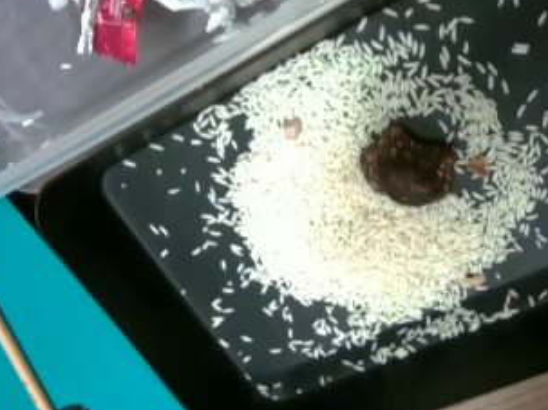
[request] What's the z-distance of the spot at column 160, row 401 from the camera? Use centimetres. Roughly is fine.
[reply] 38 cm
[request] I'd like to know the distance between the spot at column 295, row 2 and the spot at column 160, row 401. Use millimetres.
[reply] 280 mm
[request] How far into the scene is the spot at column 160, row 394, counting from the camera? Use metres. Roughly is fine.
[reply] 0.38 m
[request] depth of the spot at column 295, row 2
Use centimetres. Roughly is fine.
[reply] 18 cm
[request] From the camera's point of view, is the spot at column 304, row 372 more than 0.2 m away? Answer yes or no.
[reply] yes
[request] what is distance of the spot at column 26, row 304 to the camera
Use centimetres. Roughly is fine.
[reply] 37 cm
